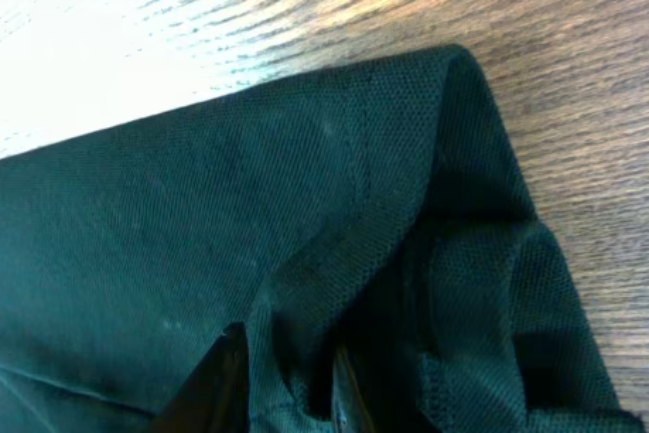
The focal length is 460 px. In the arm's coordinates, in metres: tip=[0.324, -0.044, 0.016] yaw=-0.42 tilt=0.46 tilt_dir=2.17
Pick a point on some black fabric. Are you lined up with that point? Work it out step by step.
Black fabric: pixel (307, 208)
Going straight down, the gripper lands at: (298, 343)
Offset right in the image: about -0.005 m
Offset up in the image: about 0.024 m
Image right, in the arm's axes = (cos(yaw), sin(yaw)) = (cos(-0.42), sin(-0.42)) = (0.913, -0.408)
Image up, in the arm's axes = (-sin(yaw), cos(yaw)) = (0.408, 0.913)
Move = offset right * image right + offset up * image up = -0.005 * (0.913, -0.408) + 0.024 * (0.408, 0.913) = (0.005, 0.024) m
New position = tip + move = (0.324, -0.044) + (0.005, 0.024) = (0.329, -0.020) m
Length of the move = sqrt(0.005^2 + 0.024^2) = 0.025 m
Lined up (within 0.02 m)? 0.025 >= 0.02, so no
